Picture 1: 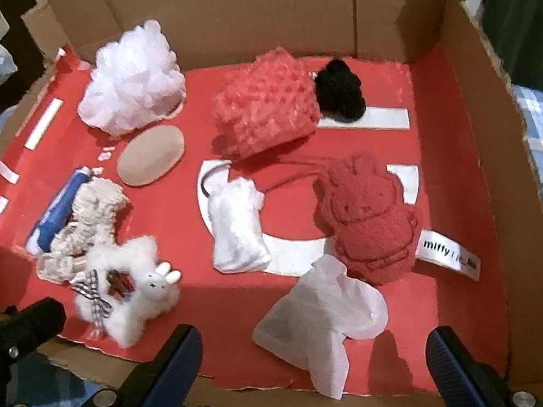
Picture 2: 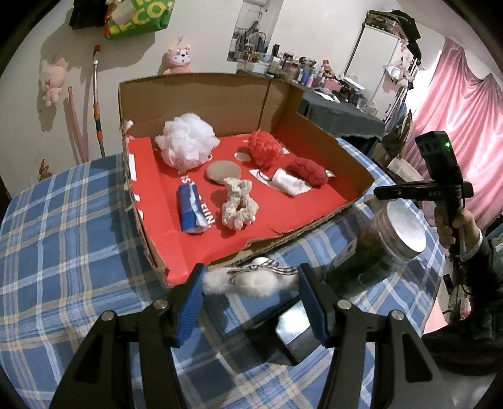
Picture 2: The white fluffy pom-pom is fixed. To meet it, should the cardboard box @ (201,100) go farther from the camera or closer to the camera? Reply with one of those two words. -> closer
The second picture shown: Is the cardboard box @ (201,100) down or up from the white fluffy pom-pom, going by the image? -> up
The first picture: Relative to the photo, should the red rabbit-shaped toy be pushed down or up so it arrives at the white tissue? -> down
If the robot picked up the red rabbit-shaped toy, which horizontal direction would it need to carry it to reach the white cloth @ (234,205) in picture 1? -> left
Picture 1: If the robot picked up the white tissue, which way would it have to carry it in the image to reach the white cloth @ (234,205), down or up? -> up
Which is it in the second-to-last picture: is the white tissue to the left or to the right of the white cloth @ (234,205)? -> right
